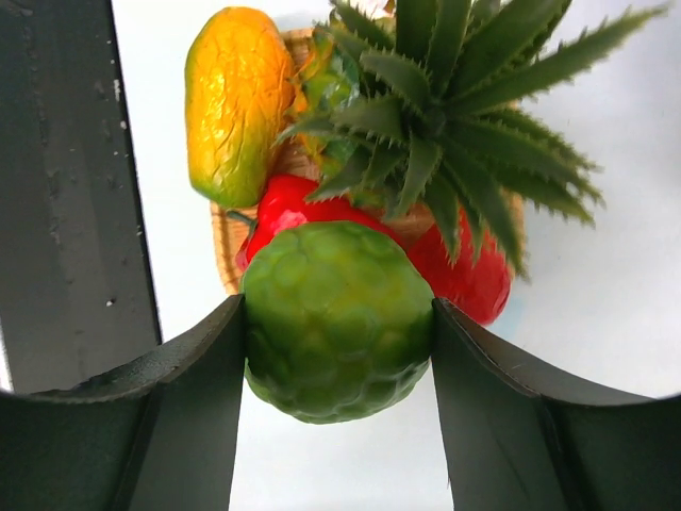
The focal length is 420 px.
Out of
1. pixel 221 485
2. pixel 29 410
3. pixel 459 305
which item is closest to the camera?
pixel 29 410

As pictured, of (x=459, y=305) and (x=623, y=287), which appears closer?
(x=459, y=305)

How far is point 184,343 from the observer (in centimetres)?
10.1

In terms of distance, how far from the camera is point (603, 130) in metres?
0.278

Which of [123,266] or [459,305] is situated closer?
[459,305]

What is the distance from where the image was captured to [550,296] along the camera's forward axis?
28.8 centimetres

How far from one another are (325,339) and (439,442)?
22.1 cm

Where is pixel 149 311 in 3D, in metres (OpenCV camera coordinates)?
(-0.145, 0.039, 0.306)

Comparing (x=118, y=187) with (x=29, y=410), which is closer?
(x=29, y=410)

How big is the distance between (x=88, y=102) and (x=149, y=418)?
312 millimetres

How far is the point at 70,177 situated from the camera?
0.304m

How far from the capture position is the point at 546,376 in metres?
0.080

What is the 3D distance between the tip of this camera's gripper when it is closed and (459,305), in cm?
9.8

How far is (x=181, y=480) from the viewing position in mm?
81

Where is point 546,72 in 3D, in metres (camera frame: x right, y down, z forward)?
(0.061, -0.056, 0.124)

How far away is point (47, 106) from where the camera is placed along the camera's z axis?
0.989ft

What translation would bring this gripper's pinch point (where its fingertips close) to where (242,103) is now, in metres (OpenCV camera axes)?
(-0.055, -0.101, 0.077)

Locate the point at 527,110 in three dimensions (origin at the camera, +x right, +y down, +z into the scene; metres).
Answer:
(0.123, -0.101, 0.280)

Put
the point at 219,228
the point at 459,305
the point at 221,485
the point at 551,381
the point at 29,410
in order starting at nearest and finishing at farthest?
1. the point at 29,410
2. the point at 551,381
3. the point at 221,485
4. the point at 459,305
5. the point at 219,228

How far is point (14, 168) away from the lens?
0.307 m

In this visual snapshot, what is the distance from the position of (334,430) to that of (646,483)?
281mm

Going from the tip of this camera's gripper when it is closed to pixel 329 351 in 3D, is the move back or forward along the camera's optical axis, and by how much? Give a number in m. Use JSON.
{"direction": "back", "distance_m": 0.026}

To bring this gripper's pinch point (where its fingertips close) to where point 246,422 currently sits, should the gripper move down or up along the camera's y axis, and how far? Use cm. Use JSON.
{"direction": "down", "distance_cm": 10.6}

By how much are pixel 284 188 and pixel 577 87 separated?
21.0 centimetres

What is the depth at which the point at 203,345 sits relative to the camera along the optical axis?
99 millimetres

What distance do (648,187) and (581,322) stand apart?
0.331 feet

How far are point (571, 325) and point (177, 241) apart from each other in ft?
0.946
